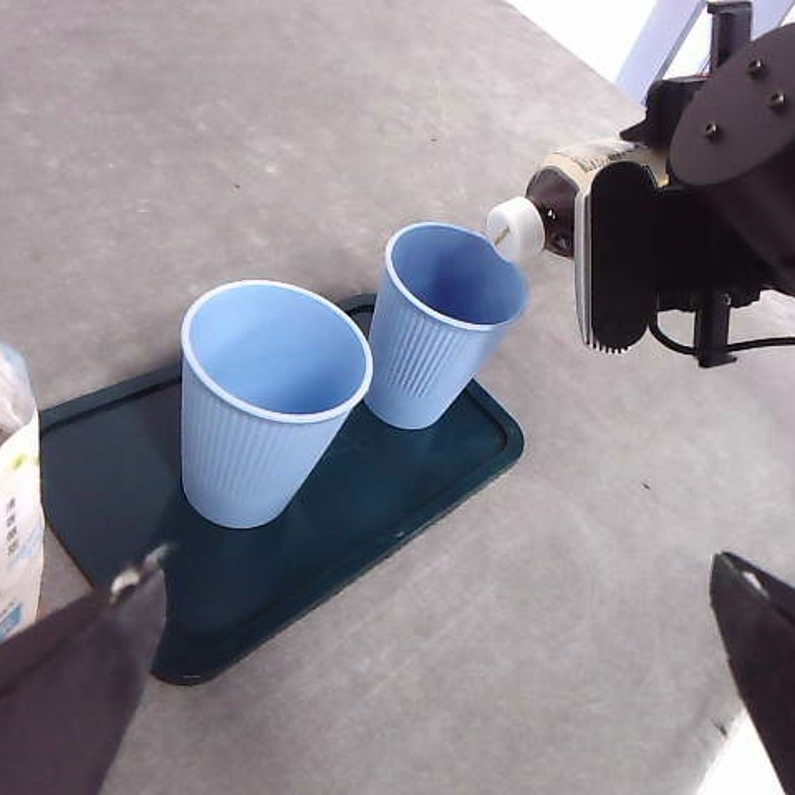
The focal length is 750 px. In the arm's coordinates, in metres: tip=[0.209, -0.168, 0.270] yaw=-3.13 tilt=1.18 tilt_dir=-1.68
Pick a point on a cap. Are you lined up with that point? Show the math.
Cap: pixel (514, 231)
Where the gripper would land, going straight down: below the image
Offset right in the image ≈ 0.062 m
Offset up in the image ≈ 0.266 m
Image right, in the arm's axes = (cos(yaw), sin(yaw)) = (cos(-3.13), sin(-3.13)) = (-1.000, -0.012)
Image up, in the arm's axes = (-sin(yaw), cos(yaw)) = (0.012, -1.000)
Move = offset right * image right + offset up * image up = 0.062 * (-1.000, -0.012) + 0.266 * (0.012, -1.000) = (-0.059, -0.267) m
New position = tip + move = (0.209, -0.168) + (-0.059, -0.267) = (0.150, -0.435) m
Distance to move = sqrt((-0.059)^2 + (-0.267)^2) = 0.273 m
Lined up (within 0.02 m)? 0.273 >= 0.02, so no
